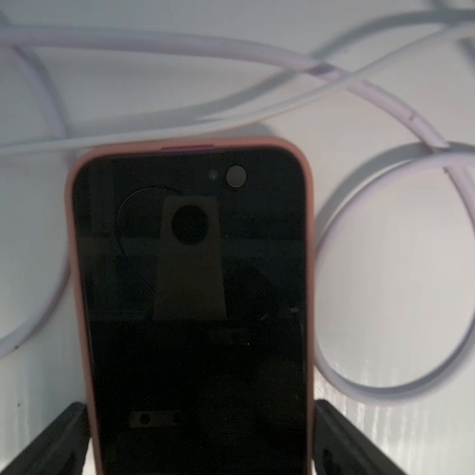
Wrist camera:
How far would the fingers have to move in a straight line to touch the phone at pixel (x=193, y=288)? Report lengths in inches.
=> 1.7 inches
